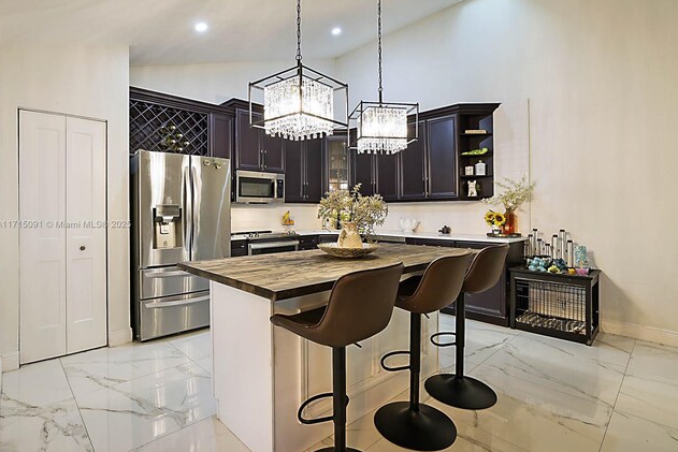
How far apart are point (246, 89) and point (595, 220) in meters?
4.66

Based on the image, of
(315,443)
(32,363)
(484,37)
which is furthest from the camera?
(484,37)

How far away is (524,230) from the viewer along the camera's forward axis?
14.2ft

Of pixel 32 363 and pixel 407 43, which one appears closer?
pixel 32 363

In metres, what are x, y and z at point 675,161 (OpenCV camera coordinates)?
(3.06, -0.59, 3.35)

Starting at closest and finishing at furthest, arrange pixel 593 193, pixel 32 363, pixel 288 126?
1. pixel 288 126
2. pixel 32 363
3. pixel 593 193

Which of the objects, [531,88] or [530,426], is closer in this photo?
[530,426]

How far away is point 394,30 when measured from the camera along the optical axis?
5546 mm

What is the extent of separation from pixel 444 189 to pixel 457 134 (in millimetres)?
688

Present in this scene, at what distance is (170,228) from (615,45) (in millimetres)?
4794

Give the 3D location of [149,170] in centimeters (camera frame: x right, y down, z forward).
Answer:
(-182, -54, 352)

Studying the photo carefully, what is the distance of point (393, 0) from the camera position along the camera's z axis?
4.47 m

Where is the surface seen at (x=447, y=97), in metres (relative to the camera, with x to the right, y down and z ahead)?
(1.48, -1.75, 4.99)

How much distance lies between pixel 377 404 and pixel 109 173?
310 centimetres

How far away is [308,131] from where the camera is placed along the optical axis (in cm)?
250

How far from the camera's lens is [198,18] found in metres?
3.49

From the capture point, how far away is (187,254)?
3769mm

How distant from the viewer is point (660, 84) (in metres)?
3.41

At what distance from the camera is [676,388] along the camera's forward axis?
2.59m

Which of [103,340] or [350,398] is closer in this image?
[350,398]

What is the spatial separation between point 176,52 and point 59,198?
208 cm

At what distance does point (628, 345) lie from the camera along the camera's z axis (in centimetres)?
342

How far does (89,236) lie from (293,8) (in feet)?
10.0
